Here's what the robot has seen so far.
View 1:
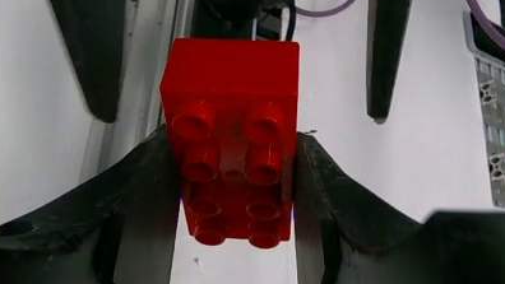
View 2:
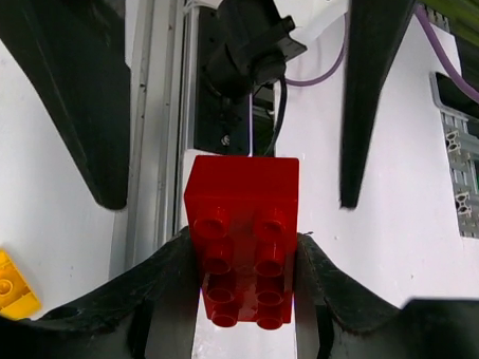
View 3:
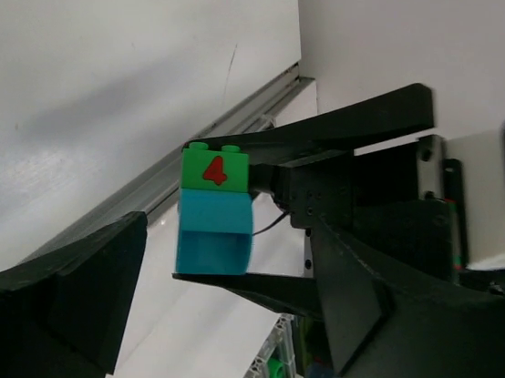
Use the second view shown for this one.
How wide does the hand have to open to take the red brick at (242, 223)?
Just about 3.1 cm.

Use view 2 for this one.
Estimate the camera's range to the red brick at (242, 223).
Maybe 11.9 cm.

